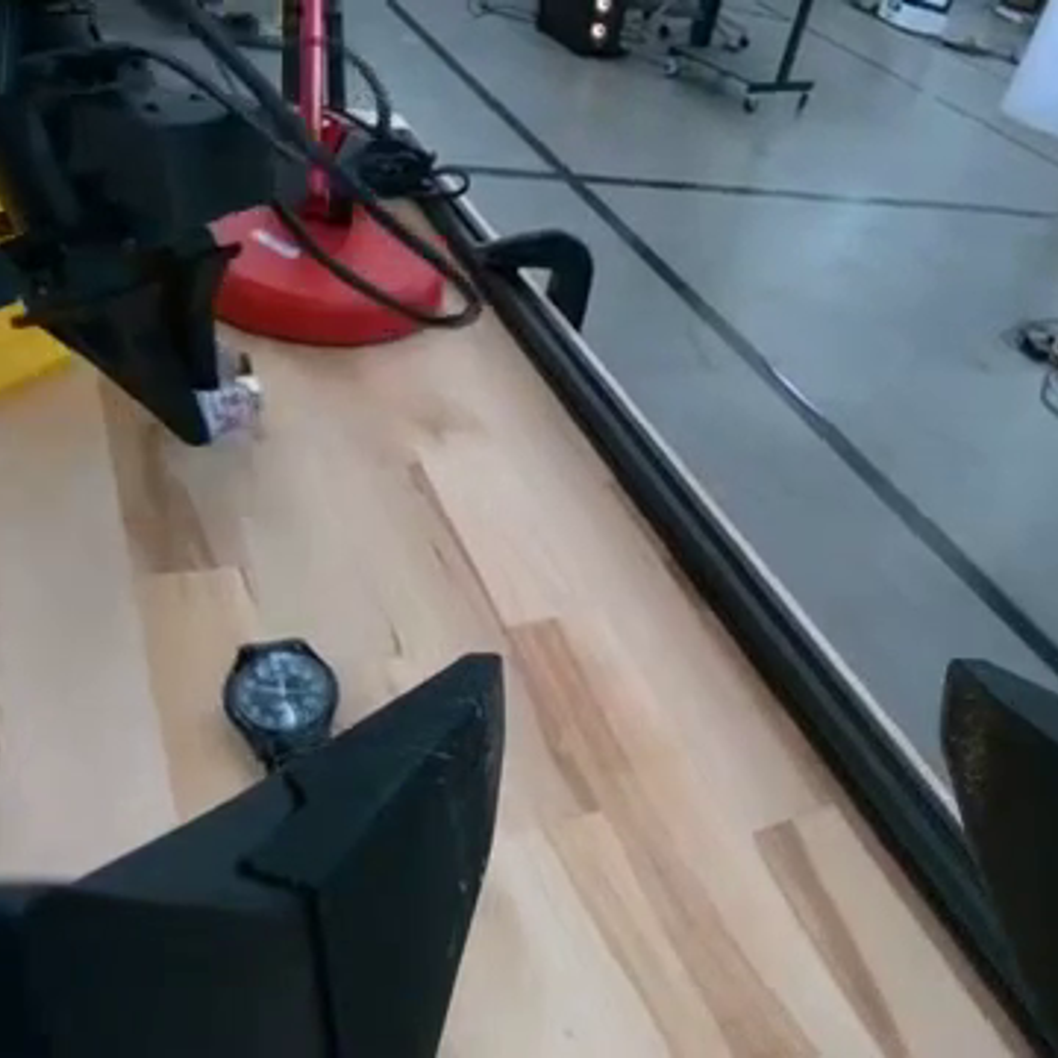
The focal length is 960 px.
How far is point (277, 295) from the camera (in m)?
0.504
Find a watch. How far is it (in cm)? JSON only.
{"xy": [277, 686], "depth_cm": 32.0}
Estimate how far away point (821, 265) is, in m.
3.298
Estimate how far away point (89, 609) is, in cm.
34.5
